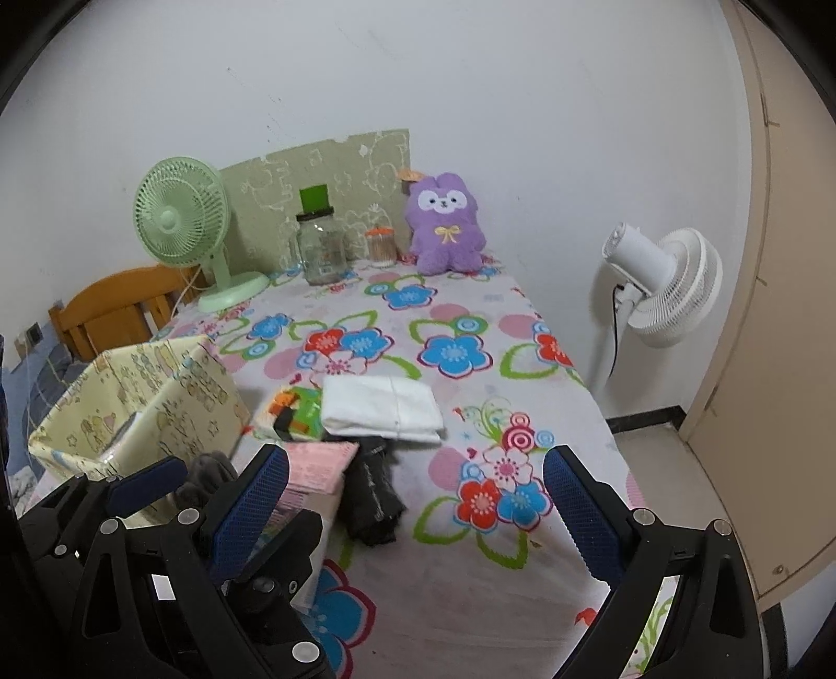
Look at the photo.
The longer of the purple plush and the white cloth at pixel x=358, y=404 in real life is the purple plush.
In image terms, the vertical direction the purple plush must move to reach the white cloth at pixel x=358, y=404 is down.
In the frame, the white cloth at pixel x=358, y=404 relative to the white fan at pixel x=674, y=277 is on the left.
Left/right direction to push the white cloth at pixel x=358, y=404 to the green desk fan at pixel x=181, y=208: left.
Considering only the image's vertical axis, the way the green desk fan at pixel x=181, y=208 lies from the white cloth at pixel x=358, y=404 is up.
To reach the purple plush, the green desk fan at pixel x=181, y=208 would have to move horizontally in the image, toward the right.
